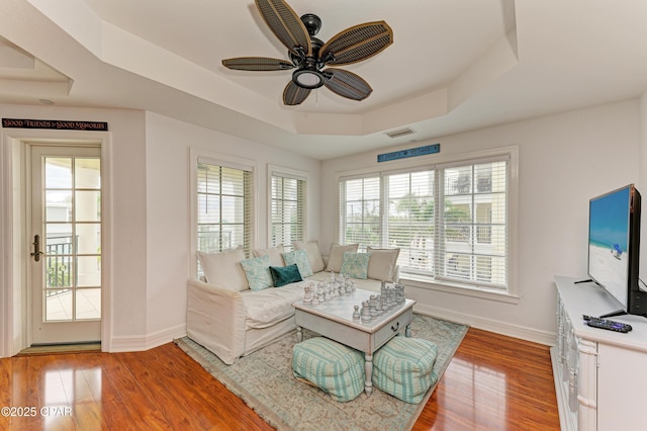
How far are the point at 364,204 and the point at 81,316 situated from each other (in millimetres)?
3974

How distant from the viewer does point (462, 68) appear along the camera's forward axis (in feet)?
7.79

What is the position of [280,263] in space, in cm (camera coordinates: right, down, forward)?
(-63, 70, 372)

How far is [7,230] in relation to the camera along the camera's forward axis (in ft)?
8.11

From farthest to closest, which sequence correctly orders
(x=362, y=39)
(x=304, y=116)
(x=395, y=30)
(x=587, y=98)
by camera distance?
1. (x=304, y=116)
2. (x=587, y=98)
3. (x=395, y=30)
4. (x=362, y=39)

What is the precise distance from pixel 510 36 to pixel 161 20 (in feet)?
8.29

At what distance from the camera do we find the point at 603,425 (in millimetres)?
1320

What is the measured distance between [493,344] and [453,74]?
9.28 feet

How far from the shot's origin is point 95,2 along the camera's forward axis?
164 cm

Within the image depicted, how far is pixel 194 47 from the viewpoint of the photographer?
2.09 meters

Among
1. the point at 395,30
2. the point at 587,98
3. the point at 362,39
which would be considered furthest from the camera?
the point at 587,98

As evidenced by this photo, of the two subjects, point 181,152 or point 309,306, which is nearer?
point 309,306

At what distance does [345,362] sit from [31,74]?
140 inches

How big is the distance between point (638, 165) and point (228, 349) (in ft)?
13.7

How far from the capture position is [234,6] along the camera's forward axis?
1.67 meters

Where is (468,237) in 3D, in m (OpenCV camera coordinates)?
(1.89, 0.28, 3.33)

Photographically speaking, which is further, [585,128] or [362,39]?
[585,128]

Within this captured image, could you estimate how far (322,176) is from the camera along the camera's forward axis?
5.00 meters

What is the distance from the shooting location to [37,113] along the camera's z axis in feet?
8.33

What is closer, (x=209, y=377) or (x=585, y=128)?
(x=209, y=377)

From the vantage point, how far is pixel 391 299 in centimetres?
244

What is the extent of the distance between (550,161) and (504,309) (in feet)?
5.68

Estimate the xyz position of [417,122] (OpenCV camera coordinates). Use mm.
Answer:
(1099, -1087, 2998)
